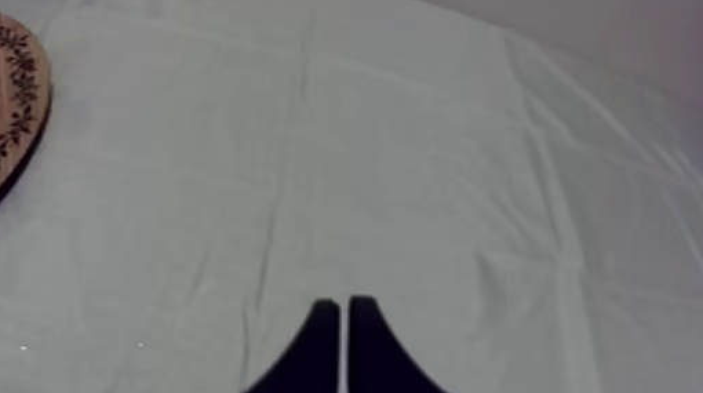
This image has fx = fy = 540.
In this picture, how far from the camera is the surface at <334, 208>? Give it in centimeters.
35.5cm
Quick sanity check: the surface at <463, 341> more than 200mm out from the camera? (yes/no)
yes
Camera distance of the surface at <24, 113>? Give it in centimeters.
33.2cm
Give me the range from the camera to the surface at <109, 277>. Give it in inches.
11.0in
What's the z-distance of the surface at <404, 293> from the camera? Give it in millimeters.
322mm
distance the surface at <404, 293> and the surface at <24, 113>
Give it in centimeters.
29.3cm
